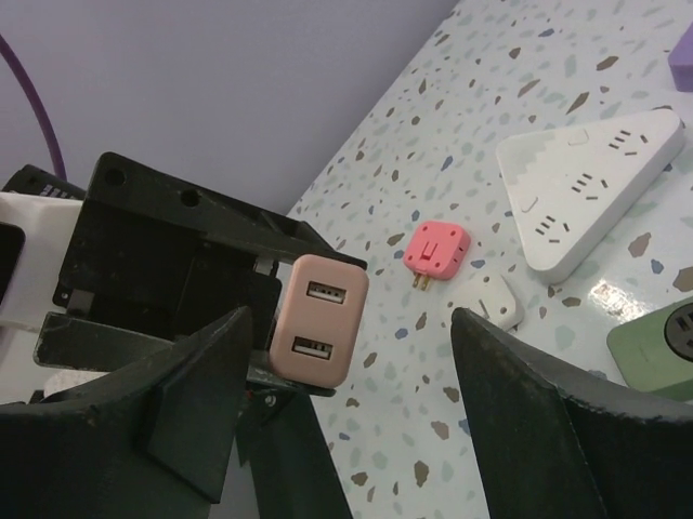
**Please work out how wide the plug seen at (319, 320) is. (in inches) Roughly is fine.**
1 inch

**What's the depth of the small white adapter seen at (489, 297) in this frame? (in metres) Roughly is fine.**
0.36 metres

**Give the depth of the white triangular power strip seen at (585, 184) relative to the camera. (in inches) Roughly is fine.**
13 inches

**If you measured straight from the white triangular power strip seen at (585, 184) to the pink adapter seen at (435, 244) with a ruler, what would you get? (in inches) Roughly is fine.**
6 inches

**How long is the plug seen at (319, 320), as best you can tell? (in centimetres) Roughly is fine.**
4 centimetres

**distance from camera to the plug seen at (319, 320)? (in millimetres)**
133 millimetres

